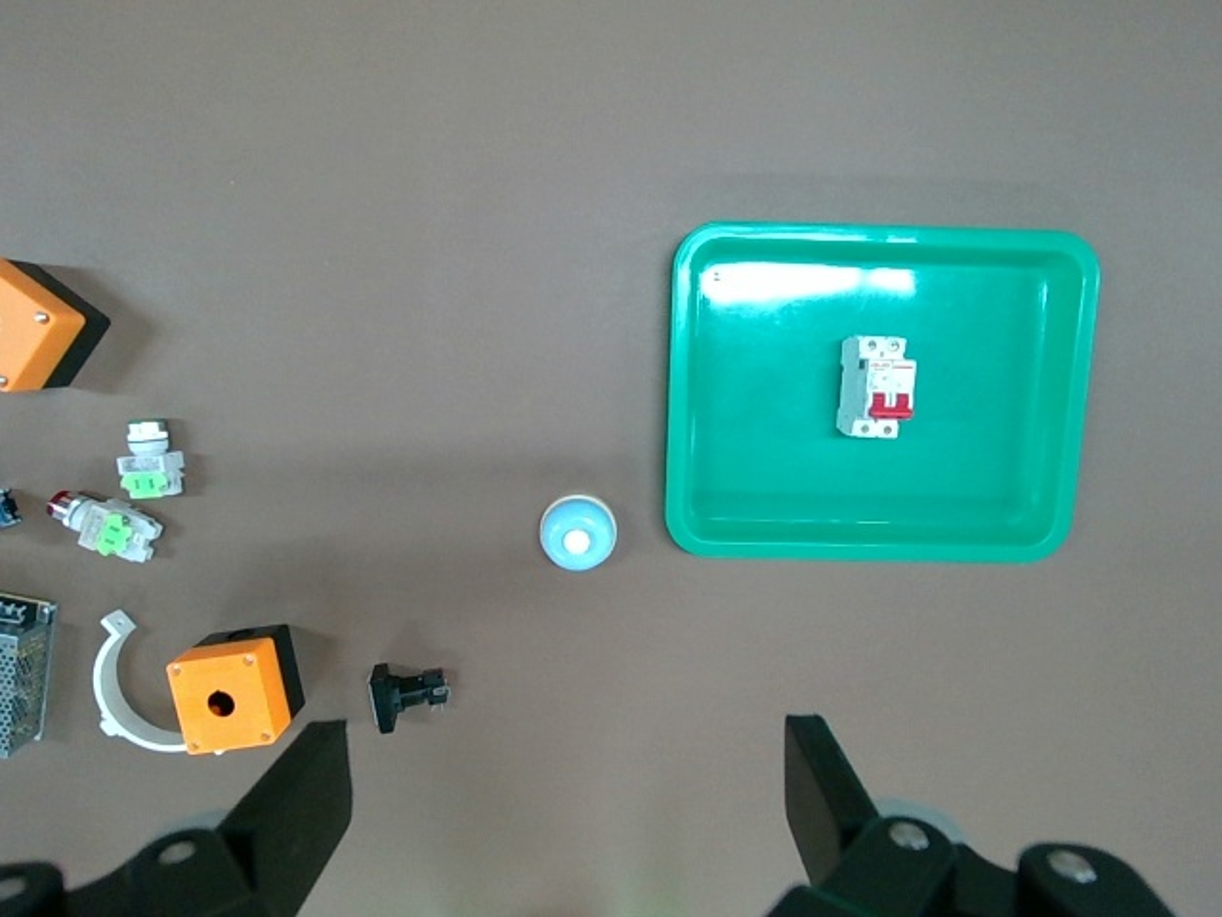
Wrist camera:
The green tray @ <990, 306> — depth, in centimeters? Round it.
roughly 60 cm
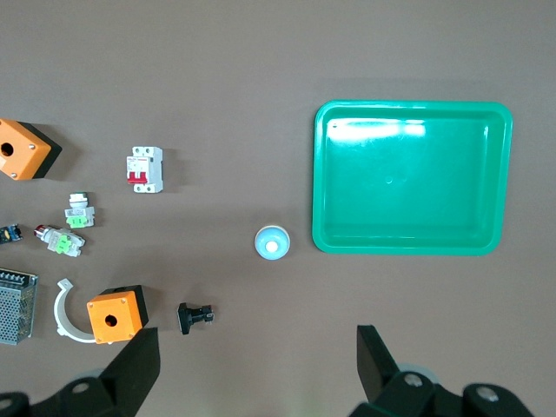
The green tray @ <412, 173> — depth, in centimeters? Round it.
roughly 61 cm
